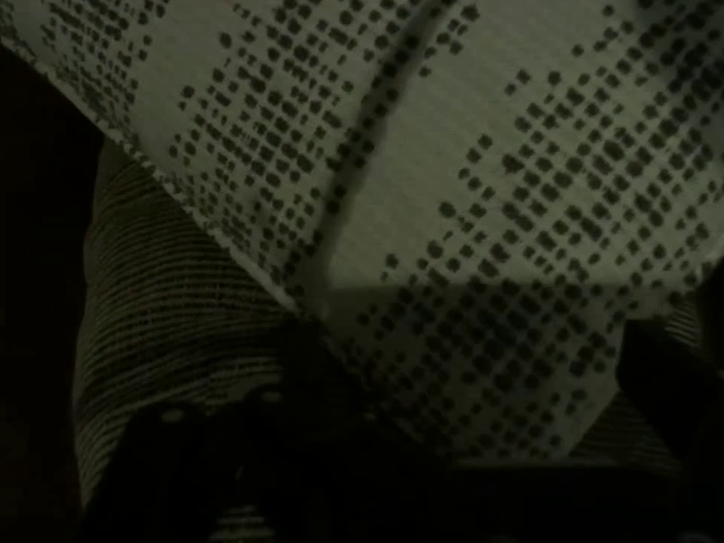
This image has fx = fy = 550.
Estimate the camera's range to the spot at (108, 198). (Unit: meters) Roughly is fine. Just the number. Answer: 0.32
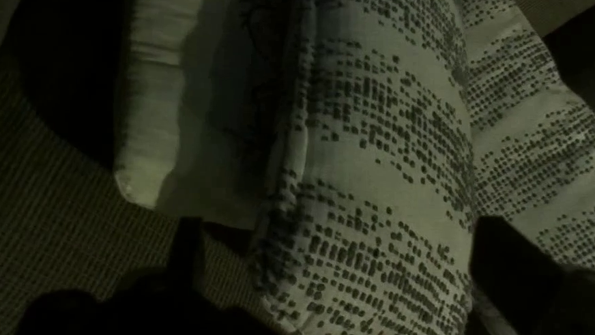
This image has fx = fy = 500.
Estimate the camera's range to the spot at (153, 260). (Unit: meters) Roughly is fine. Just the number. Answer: 0.41
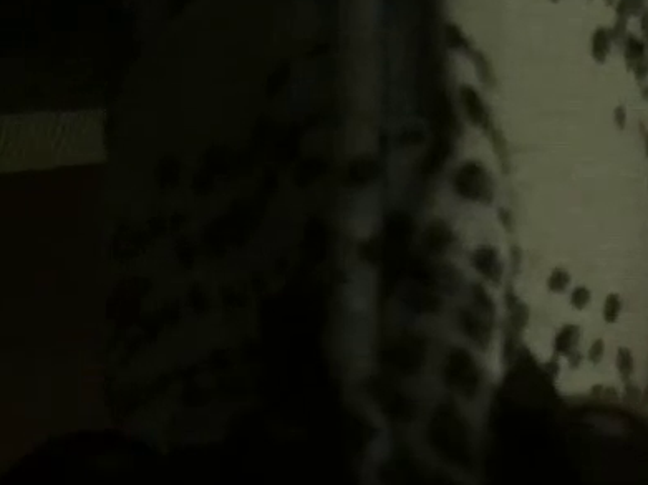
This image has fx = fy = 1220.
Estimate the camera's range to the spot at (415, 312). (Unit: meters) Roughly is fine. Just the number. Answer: 0.14
